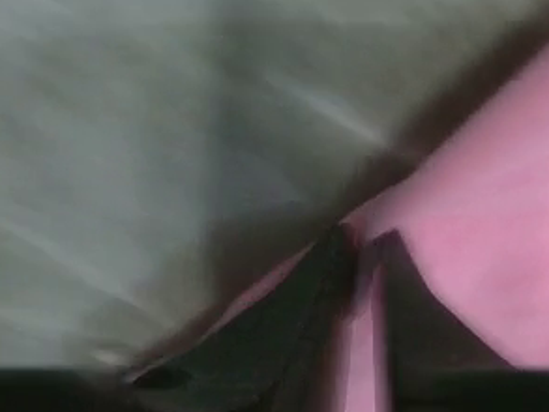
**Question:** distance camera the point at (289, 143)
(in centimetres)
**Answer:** Around 14.5 centimetres

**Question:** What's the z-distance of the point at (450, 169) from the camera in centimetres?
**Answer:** Around 14.4 centimetres

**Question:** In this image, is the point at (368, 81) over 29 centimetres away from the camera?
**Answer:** No

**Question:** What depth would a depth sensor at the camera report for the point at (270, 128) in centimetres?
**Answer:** Around 14.3 centimetres

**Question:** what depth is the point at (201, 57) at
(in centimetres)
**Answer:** Around 13.2 centimetres

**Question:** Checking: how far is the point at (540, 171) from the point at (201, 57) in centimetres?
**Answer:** Around 7.1 centimetres

